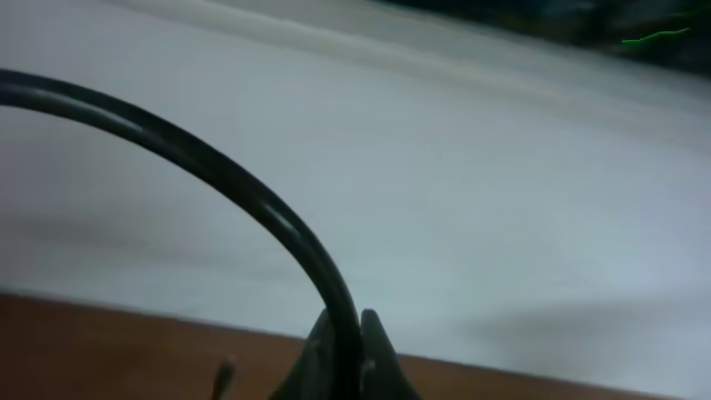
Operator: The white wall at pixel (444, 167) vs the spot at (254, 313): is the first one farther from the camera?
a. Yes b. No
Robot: b. No
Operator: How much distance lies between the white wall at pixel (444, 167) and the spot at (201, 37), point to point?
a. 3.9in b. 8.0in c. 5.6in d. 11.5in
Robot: b. 8.0in
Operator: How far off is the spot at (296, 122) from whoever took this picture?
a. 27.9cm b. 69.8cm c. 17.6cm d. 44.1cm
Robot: a. 27.9cm
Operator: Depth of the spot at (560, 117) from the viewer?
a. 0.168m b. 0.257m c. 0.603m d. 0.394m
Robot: b. 0.257m
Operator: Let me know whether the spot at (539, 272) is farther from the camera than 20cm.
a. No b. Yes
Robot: b. Yes
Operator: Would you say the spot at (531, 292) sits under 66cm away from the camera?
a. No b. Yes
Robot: b. Yes
